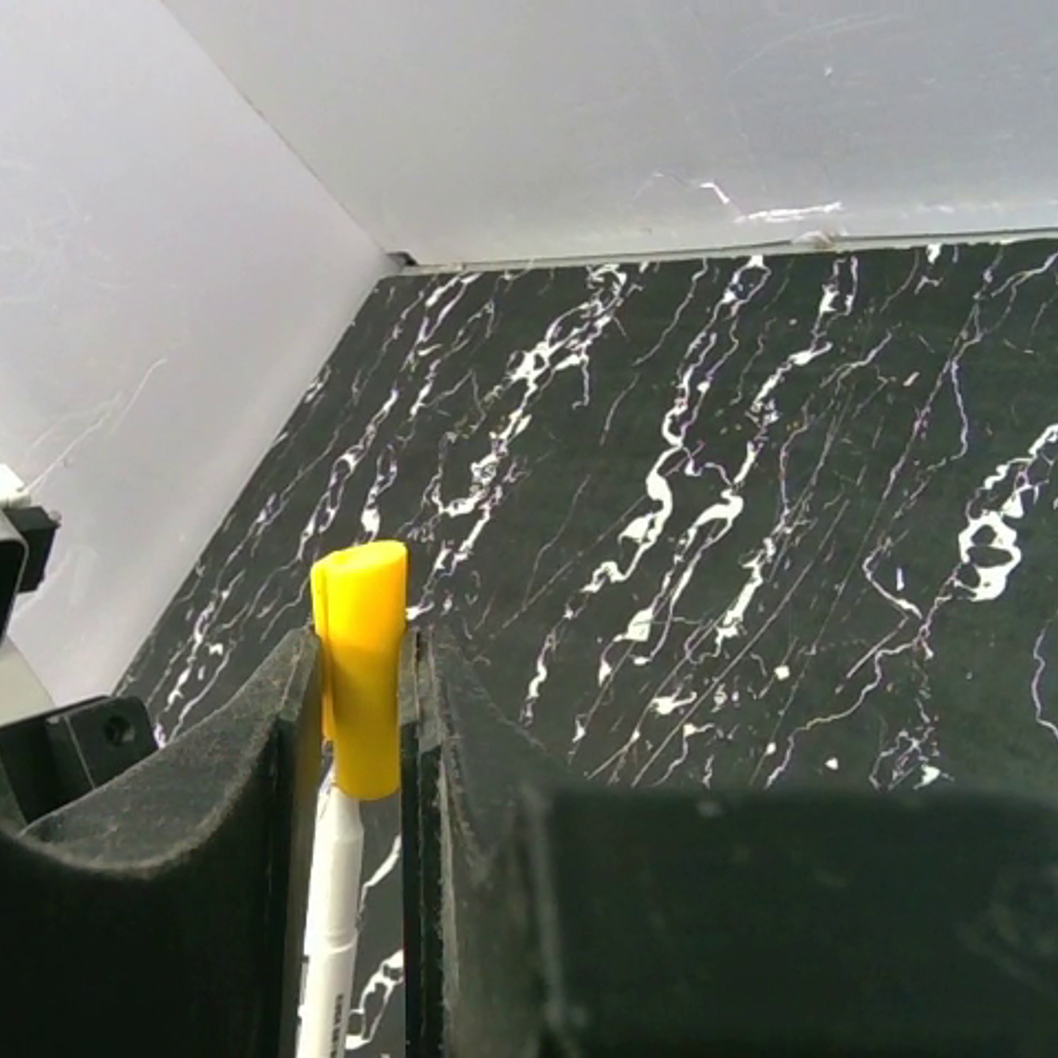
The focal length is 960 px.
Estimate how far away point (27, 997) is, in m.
0.03
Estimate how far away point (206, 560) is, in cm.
77.9
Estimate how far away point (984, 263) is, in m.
0.48
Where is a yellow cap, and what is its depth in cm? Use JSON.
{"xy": [360, 574], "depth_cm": 14.0}
